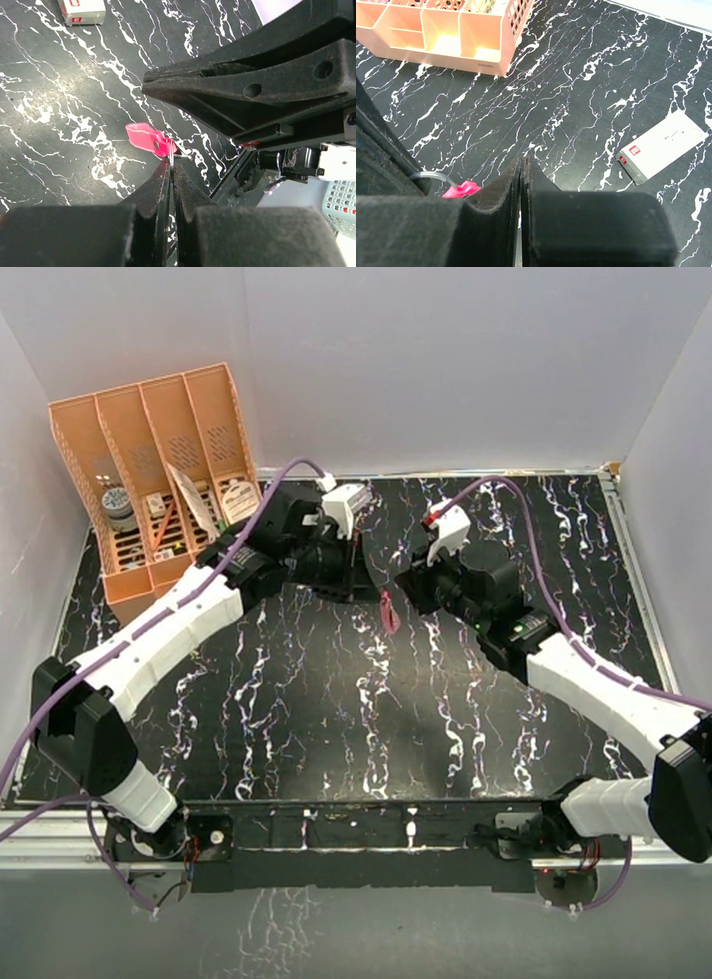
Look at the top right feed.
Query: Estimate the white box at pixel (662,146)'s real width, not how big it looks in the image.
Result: Probably around 5.3 cm.
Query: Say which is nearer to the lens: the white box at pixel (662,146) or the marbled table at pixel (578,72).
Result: Should be the white box.
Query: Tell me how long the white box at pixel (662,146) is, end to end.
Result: Roughly 11.8 cm.
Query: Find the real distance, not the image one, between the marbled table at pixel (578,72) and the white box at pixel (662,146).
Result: The distance is about 19.6 cm.
